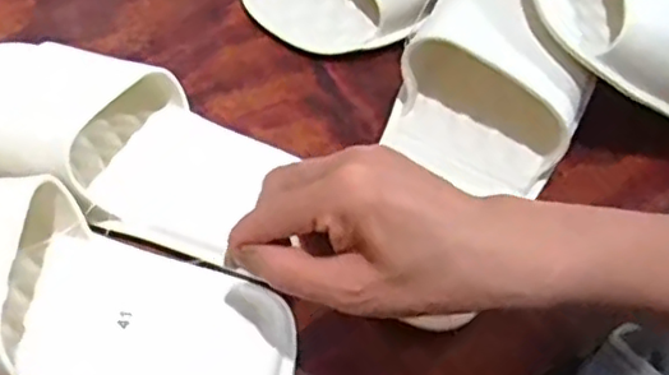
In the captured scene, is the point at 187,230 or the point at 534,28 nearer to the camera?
the point at 187,230

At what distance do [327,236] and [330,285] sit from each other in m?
0.020

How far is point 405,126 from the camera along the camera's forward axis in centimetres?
47.1

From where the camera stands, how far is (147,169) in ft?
1.392

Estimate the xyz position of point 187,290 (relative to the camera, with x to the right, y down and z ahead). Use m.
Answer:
(-0.076, 0.053, 0.385)

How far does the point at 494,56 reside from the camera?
437 millimetres

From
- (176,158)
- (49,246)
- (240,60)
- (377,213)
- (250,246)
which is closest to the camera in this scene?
(377,213)

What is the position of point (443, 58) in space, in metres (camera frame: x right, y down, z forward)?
(0.062, -0.074, 0.448)

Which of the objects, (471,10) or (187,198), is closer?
(187,198)

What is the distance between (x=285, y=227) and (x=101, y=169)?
149 mm

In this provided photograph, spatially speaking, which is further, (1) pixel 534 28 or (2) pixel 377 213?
(1) pixel 534 28

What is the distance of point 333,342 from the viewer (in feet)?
1.305

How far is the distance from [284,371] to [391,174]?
0.406 feet

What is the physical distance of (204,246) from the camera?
0.402 metres

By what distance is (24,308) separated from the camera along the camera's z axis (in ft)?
1.195

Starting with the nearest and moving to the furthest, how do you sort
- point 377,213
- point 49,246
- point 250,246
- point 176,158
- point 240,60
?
point 377,213 → point 250,246 → point 49,246 → point 176,158 → point 240,60

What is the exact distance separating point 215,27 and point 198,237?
173mm

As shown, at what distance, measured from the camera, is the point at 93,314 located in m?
0.365

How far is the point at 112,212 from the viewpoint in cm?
40.3

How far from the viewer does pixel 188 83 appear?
1.581 feet

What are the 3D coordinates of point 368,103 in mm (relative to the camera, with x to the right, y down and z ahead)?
(21, -53, 489)

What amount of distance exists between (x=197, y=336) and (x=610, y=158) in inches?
11.49

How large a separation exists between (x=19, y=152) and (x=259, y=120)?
15.0cm
